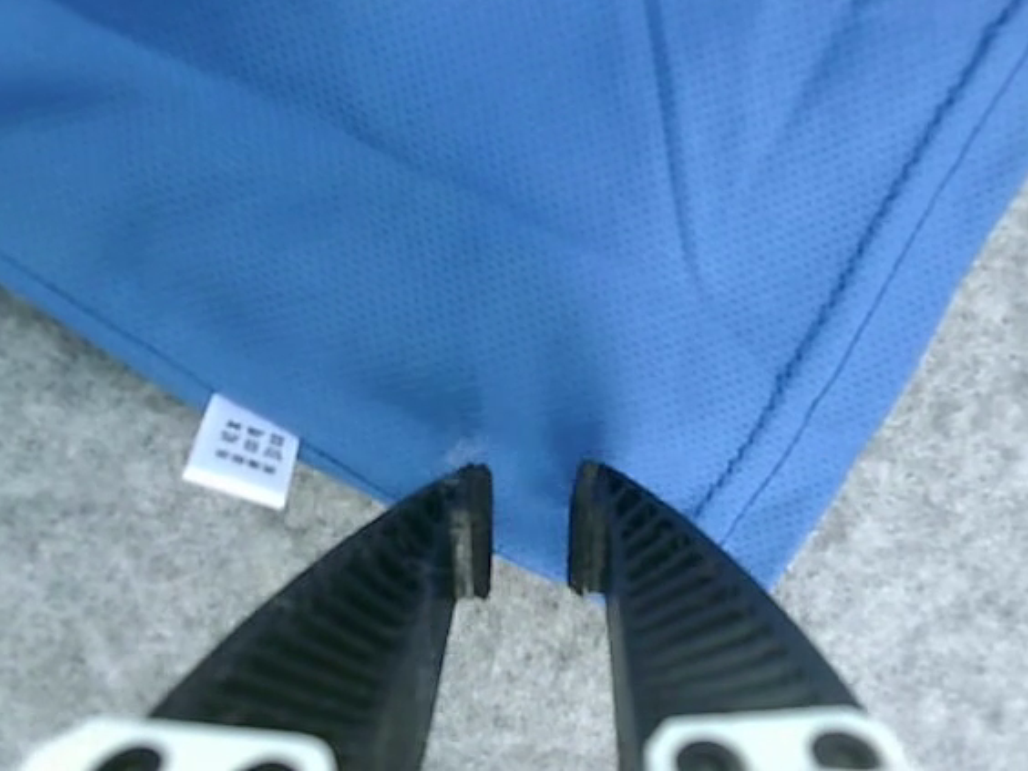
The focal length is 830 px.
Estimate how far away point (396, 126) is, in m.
0.14
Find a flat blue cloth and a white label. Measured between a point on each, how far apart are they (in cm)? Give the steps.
Flat blue cloth: pixel (542, 170), depth ≈ 14.3 cm
White label: pixel (241, 449), depth ≈ 14.5 cm
Difference in the image plane ≈ 7.1 cm
Depth difference = 14.5 − 14.3 = 0.2 cm
Distance = √(difference in the image plane² + depth difference²) = √(7.1² + 0.2²) = 7.1 cm
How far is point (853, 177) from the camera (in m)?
0.14
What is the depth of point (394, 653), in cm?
8.9
